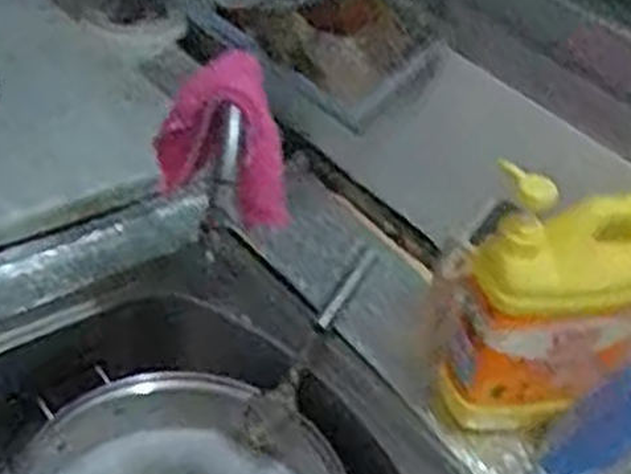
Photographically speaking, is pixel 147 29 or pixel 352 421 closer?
pixel 352 421

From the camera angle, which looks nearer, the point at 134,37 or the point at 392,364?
the point at 392,364

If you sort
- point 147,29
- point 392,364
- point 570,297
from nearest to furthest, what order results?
point 570,297, point 392,364, point 147,29

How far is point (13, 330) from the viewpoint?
888mm

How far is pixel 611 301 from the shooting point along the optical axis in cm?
77.9

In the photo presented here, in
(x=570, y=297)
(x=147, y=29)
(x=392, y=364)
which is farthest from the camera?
(x=147, y=29)

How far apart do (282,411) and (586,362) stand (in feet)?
0.944

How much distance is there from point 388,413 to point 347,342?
0.253 feet

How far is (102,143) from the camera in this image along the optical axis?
4.264 feet

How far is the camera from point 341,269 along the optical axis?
0.939m

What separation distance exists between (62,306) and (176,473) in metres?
0.193

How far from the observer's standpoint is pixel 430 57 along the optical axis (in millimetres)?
922

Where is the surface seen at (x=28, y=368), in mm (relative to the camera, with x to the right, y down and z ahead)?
(-267, 122, 889)

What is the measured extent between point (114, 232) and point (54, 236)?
6.2 centimetres

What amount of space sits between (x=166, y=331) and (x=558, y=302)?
37.6 cm

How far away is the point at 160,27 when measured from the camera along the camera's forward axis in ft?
3.809

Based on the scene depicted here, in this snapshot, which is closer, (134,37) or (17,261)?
(17,261)

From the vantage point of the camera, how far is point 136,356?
3.036 feet

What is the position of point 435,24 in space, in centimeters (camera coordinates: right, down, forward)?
(11.6, -20.4, 94.6)

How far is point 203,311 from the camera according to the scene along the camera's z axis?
0.941 metres

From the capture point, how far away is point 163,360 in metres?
0.931

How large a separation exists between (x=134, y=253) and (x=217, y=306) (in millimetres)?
102

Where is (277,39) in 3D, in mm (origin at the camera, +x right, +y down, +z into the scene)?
(-36, -182, 899)
